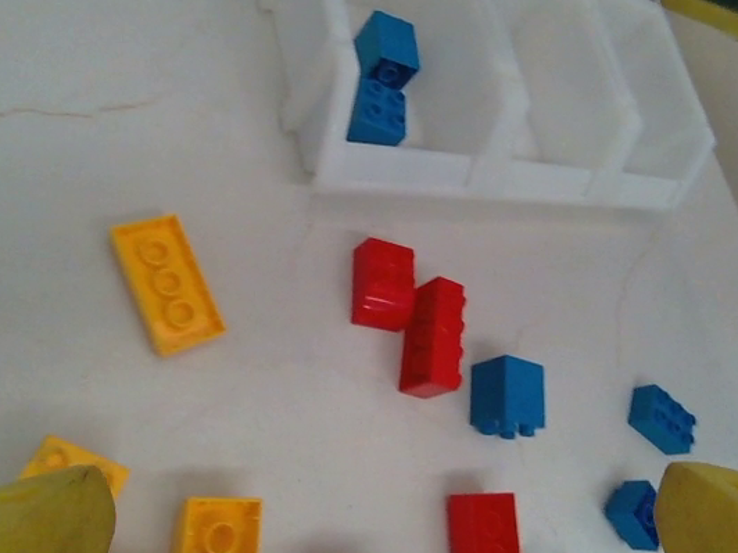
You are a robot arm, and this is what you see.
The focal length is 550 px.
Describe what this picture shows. Red, blue and yellow-orange toy bricks lie scattered on a pale surface near a white divided tray, with the yellowish tips of a gripper at the bottom corners.
Is the surface at (x=710, y=31) nearer to the point the photo was taken from than the red lego at (x=486, y=539)? (Y/N) N
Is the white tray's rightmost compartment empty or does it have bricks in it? The rightmost compartment is empty.
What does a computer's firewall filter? Network traffic
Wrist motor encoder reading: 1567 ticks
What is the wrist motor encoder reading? The wrist motor encoder reads 1567 ticks.
